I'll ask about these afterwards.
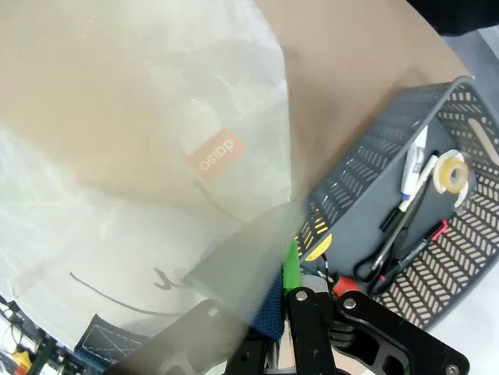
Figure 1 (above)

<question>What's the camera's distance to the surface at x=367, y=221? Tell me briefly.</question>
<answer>Somewhere near 36.2 centimeters.</answer>
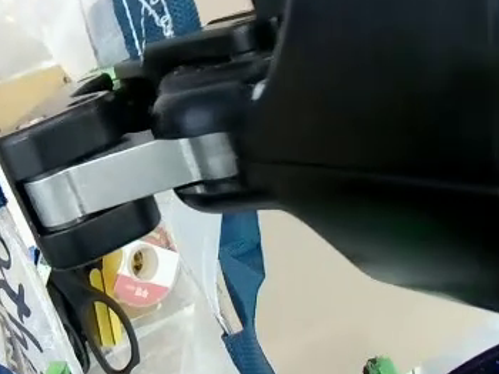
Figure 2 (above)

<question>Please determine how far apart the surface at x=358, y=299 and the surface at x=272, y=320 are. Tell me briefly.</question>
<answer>About 11.4 centimeters apart.</answer>
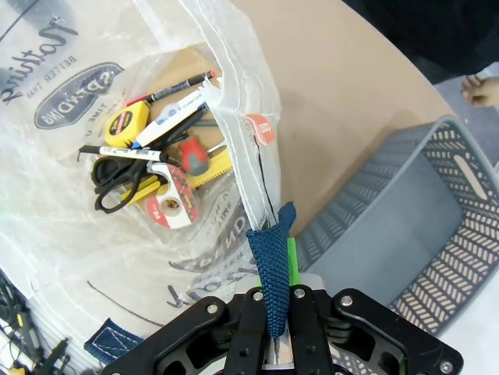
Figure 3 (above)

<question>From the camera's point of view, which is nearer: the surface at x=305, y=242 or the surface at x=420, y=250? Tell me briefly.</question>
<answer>That would be the surface at x=305, y=242.</answer>
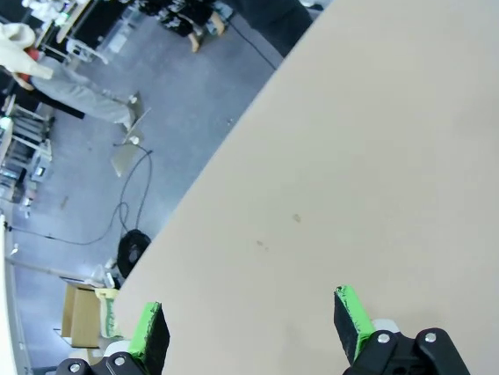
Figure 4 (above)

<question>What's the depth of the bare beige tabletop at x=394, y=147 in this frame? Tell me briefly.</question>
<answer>Around 31.1 centimeters.</answer>
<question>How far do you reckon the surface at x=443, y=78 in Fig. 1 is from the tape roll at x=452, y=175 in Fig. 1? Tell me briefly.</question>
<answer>Around 13.9 centimeters.</answer>
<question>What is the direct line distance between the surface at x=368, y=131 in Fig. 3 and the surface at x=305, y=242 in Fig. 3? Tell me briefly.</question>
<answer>It comes to 17.1 centimeters.</answer>
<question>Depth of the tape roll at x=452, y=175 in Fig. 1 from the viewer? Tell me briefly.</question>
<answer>It's roughly 34.5 centimeters from the lens.</answer>
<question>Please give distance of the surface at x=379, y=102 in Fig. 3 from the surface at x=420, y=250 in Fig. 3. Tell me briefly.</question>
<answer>23.1 centimeters or so.</answer>
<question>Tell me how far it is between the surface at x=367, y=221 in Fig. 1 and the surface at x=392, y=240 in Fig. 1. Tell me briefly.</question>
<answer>The distance is about 5.0 centimeters.</answer>
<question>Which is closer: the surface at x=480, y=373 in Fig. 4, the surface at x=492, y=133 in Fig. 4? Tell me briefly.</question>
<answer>The surface at x=480, y=373 in Fig. 4, by the look of it.</answer>
